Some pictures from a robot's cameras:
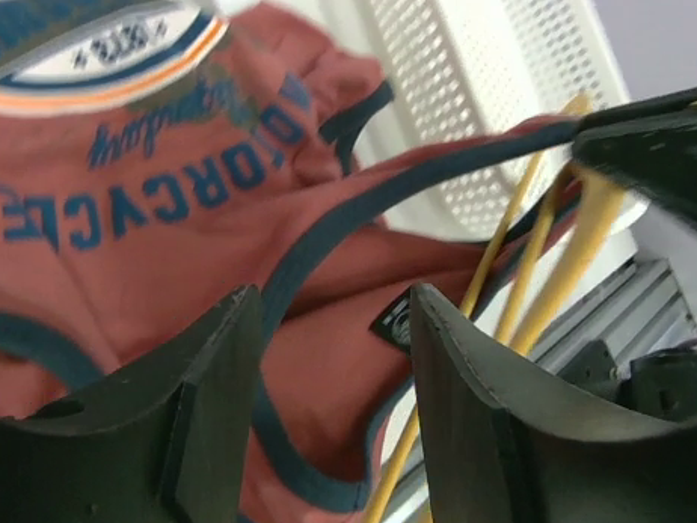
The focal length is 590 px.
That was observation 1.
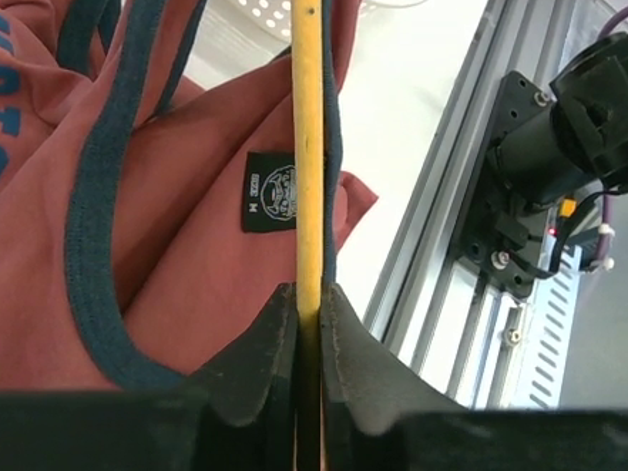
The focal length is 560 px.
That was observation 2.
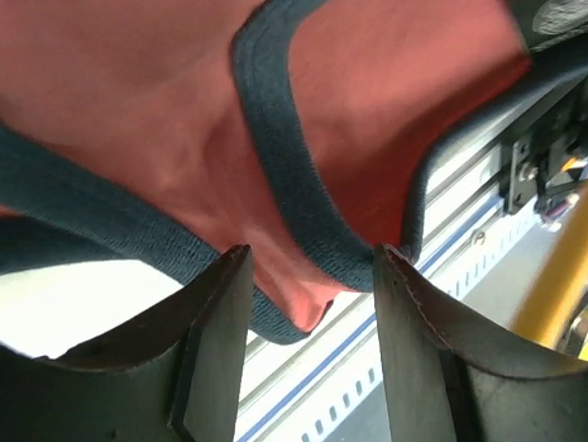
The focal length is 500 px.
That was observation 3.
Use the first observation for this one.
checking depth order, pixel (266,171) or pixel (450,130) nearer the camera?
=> Should be pixel (266,171).
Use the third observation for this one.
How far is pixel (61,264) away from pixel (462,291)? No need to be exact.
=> Just about 11 inches.
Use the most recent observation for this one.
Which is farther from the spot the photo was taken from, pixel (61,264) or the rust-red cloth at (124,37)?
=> Farther: pixel (61,264)
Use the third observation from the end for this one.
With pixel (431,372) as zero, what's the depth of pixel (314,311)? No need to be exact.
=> Estimated 9 inches.
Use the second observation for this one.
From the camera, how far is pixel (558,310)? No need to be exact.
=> 16 inches or so.
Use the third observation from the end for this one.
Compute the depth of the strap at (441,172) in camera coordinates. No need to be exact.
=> 12 inches, roughly.
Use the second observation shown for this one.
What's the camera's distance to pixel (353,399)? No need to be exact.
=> I'd say 3 inches.
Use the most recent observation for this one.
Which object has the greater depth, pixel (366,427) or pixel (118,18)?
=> That would be pixel (366,427).
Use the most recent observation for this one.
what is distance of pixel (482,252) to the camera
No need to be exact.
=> Looks like 14 inches.
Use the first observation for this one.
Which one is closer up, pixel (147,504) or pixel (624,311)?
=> pixel (147,504)
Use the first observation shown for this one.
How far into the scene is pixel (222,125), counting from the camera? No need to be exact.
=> 12 inches.
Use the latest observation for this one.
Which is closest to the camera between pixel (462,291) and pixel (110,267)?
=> Should be pixel (110,267).
